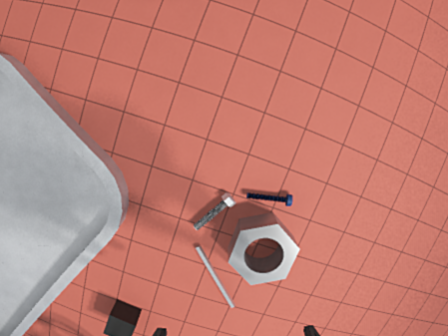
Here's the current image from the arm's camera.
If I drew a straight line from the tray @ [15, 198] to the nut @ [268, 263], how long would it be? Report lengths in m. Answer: 0.18 m
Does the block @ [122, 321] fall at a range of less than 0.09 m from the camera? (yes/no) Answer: no
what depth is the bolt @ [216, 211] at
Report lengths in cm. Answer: 20 cm
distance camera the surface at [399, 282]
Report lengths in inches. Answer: 9 in
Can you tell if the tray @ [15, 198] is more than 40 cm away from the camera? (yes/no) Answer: no
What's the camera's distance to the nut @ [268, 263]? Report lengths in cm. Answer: 20 cm
